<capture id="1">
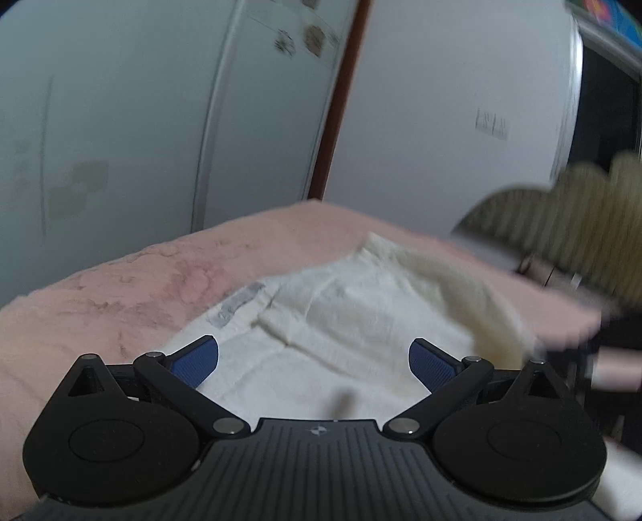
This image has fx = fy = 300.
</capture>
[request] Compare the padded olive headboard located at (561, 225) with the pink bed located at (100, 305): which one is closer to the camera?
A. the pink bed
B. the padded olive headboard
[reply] A. the pink bed
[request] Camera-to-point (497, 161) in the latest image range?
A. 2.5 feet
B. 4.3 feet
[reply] B. 4.3 feet
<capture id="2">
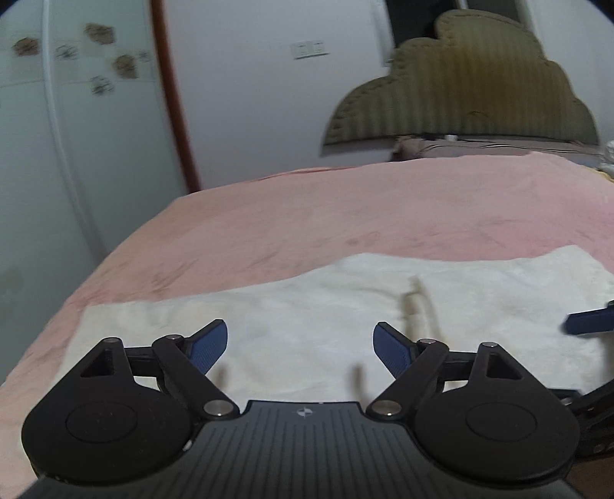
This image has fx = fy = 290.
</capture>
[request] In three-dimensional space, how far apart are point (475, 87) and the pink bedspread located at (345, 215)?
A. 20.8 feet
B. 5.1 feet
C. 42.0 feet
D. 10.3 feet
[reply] B. 5.1 feet
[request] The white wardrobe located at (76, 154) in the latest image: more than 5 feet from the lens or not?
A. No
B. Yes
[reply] A. No
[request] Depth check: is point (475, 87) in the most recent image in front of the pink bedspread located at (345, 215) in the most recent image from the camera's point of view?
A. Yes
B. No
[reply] B. No
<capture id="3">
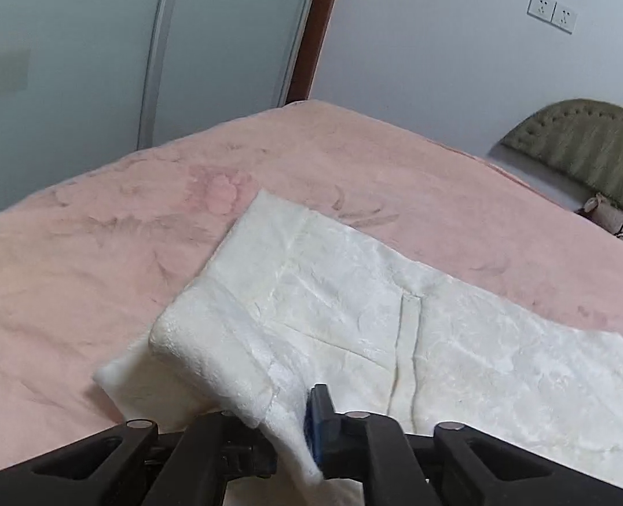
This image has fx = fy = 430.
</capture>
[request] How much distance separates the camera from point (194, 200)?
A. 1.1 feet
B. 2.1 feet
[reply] A. 1.1 feet
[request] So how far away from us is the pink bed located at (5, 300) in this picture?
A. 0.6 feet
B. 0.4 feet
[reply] A. 0.6 feet
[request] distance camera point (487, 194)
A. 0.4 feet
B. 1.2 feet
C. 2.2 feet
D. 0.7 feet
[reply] C. 2.2 feet
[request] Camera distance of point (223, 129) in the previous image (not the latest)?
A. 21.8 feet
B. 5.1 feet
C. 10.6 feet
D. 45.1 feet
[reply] B. 5.1 feet
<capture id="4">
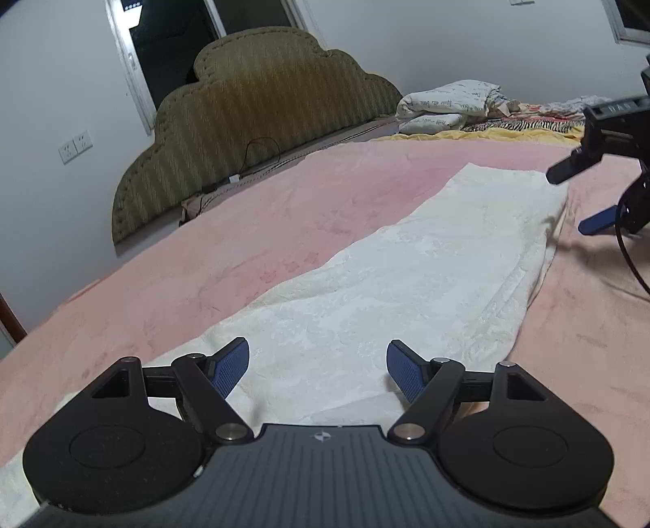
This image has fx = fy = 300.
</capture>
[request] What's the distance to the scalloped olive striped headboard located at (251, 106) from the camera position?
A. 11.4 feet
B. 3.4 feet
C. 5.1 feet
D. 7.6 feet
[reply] C. 5.1 feet
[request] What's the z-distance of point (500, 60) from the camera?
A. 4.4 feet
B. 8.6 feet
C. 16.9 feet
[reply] A. 4.4 feet
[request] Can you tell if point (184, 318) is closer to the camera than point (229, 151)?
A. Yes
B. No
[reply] A. Yes
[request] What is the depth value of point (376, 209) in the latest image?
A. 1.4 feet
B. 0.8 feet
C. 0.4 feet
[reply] A. 1.4 feet
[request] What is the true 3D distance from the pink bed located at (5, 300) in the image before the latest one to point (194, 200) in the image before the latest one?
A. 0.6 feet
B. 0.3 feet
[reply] A. 0.6 feet
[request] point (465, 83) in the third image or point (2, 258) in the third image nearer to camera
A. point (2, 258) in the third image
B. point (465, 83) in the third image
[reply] A. point (2, 258) in the third image
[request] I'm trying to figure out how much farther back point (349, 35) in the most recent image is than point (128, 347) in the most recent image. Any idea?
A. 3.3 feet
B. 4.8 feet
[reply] B. 4.8 feet
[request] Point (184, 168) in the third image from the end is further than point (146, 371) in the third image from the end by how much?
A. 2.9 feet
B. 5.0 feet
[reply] B. 5.0 feet
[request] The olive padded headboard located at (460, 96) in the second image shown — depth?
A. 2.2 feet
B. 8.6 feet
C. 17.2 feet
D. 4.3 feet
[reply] D. 4.3 feet
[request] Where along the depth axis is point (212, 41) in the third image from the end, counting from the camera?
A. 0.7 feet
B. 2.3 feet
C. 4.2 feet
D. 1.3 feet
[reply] C. 4.2 feet
